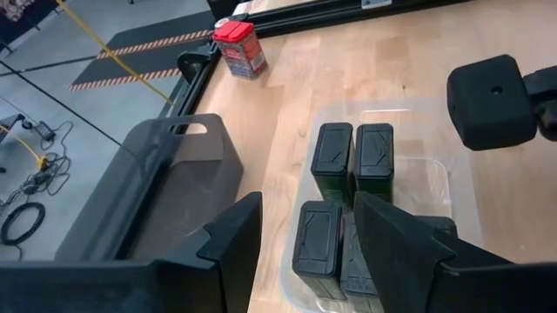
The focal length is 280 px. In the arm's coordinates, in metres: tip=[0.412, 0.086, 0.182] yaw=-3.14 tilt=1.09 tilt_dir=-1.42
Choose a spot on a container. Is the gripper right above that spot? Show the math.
Container: pixel (432, 182)
Spot straight below the gripper: (340, 287)
Error right in the picture: about 0.103 m
Error up in the picture: about 0.119 m
Picture right, in the arm's axes = (cos(yaw), sin(yaw)) = (cos(-3.14), sin(-3.14)) = (-1.000, -0.002)
Picture up, in the arm's axes = (-sin(yaw), cos(yaw)) = (0.002, -1.000)
Move = error right * picture right + error up * picture up = 0.103 * (-1.000, -0.002) + 0.119 * (0.002, -1.000) = (-0.103, -0.119) m
Goal = tip + move = (0.412, 0.086) + (-0.103, -0.119) = (0.309, -0.033) m
Length of the move = sqrt((-0.103)^2 + (-0.119)^2) = 0.157 m
Lined up (within 0.02 m)? 0.157 >= 0.02, so no
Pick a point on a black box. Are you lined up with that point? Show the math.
Black box: pixel (318, 247)
Spot straight below the gripper: (340, 287)
Error right in the picture: about -0.011 m
Error up in the picture: about 0.027 m
Picture right, in the arm's axes = (cos(yaw), sin(yaw)) = (cos(-3.14), sin(-3.14)) = (-1.000, -0.002)
Picture up, in the arm's axes = (-sin(yaw), cos(yaw)) = (0.002, -1.000)
Move = error right * picture right + error up * picture up = -0.011 * (-1.000, -0.002) + 0.027 * (0.002, -1.000) = (0.011, -0.027) m
Goal = tip + move = (0.412, 0.086) + (0.011, -0.027) = (0.423, 0.059) m
Length of the move = sqrt(0.011^2 + (-0.027)^2) = 0.029 m
Lined up (within 0.02 m)? 0.029 >= 0.02, so no
